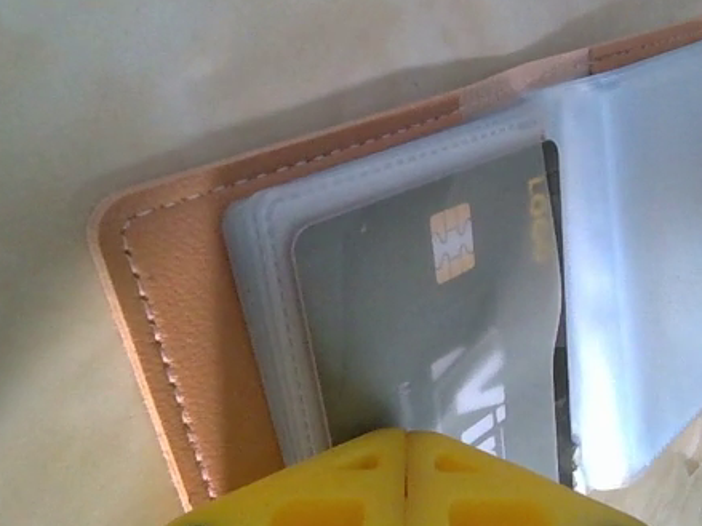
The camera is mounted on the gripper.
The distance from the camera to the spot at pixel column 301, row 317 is 8.2 cm.
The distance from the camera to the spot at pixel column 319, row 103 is 9.1 cm.
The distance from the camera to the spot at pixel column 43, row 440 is 7.4 cm.
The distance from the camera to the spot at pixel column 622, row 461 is 14.6 cm.
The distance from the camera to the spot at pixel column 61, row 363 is 7.4 cm.
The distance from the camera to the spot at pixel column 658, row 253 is 13.9 cm.
